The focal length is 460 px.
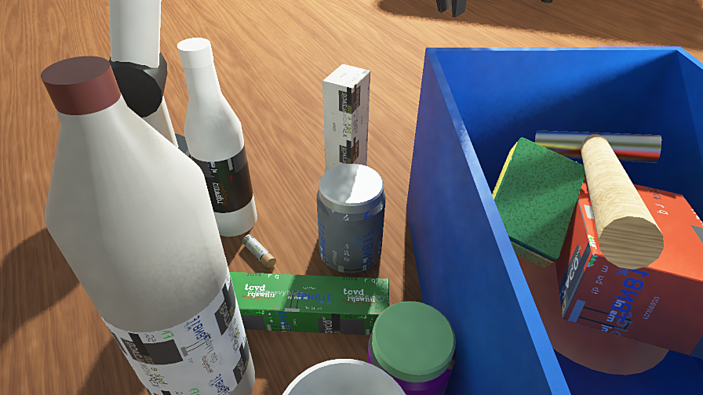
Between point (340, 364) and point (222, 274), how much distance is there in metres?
0.103

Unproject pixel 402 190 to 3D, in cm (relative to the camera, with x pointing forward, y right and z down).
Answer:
(63.1, 7.0, -0.9)

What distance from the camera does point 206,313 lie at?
30.6 cm

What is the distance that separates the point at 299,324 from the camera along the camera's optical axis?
17.89 inches

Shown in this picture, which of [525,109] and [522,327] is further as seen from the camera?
[525,109]

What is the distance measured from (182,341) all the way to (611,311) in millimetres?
302

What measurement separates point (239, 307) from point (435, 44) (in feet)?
2.509

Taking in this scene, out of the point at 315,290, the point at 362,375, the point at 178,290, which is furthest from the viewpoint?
the point at 315,290

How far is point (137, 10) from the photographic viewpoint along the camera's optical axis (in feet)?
1.623

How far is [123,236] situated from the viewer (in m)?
0.237

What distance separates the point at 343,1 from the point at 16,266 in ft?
3.165

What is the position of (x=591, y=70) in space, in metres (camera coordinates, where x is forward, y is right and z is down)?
(0.472, 0.247, -0.130)

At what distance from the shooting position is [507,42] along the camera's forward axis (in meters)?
1.007

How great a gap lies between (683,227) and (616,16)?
3.224 ft

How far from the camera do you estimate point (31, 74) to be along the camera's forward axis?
0.873 metres

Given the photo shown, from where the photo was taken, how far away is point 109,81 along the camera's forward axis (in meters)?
0.219

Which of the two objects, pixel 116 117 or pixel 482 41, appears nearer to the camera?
pixel 116 117

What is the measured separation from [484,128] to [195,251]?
35.9 centimetres

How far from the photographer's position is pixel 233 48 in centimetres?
96.9

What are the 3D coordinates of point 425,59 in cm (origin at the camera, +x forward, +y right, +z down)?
(45.9, 7.4, -13.9)

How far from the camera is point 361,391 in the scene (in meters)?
0.334

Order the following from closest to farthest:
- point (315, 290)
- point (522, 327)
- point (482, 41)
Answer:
point (522, 327) < point (315, 290) < point (482, 41)

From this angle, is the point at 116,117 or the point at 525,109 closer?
the point at 116,117
